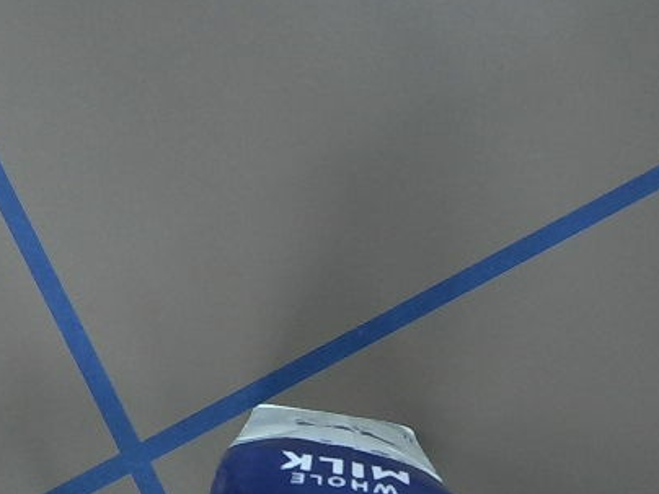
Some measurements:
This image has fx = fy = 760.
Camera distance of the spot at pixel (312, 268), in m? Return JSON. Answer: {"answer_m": 0.351}
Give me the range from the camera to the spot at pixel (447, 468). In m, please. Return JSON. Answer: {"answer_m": 0.344}
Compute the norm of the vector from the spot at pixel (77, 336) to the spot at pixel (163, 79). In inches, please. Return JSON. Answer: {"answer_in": 5.0}
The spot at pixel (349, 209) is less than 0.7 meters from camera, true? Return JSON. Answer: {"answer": true}
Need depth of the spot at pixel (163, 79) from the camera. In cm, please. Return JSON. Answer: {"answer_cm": 35.7}
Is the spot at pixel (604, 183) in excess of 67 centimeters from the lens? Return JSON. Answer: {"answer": false}
